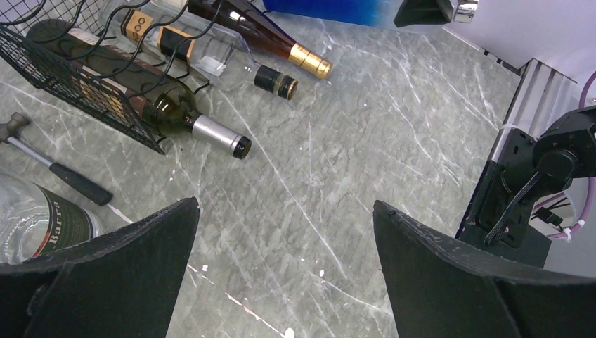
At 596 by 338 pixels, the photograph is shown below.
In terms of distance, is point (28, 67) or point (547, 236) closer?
point (28, 67)

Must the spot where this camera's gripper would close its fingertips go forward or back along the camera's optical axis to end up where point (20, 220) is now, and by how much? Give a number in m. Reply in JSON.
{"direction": "forward", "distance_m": 0.083}

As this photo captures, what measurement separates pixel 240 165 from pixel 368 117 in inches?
8.41

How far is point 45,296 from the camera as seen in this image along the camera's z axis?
2.34 inches

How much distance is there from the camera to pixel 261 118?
0.45m

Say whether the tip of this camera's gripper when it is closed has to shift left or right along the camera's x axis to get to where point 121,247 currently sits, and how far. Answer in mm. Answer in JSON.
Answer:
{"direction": "left", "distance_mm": 44}

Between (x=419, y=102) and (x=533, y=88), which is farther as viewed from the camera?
(x=533, y=88)

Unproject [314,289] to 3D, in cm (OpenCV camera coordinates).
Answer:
(2.1, 14.5, 37.1)

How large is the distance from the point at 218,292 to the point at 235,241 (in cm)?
6.1

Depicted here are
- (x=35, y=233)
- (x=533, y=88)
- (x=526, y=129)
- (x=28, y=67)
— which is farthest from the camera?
(x=533, y=88)

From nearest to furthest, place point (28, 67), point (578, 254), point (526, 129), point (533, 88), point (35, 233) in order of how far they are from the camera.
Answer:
point (35, 233), point (28, 67), point (578, 254), point (526, 129), point (533, 88)

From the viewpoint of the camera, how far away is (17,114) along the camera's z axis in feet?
1.25

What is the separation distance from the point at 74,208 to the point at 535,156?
54.5 centimetres

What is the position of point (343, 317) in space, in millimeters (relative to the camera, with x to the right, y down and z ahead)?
(56, 176, 365)

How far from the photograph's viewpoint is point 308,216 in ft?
1.32

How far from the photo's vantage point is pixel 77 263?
0.07m

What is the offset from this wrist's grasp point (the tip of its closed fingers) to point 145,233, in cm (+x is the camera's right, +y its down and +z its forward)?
(-4.3, 0.3, -5.1)

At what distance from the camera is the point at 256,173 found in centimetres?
41.4

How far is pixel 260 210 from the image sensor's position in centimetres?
39.6

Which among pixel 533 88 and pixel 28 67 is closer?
pixel 28 67

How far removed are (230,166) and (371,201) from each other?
20.1 cm

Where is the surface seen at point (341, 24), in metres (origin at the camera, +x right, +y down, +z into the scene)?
(0.079, -0.263, 0.542)

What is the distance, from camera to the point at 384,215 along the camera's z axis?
13.0 cm

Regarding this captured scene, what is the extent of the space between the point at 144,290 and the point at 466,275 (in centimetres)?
9.4

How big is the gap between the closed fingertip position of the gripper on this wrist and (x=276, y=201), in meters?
0.26

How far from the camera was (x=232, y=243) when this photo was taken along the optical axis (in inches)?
14.80

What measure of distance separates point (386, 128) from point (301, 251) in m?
0.23
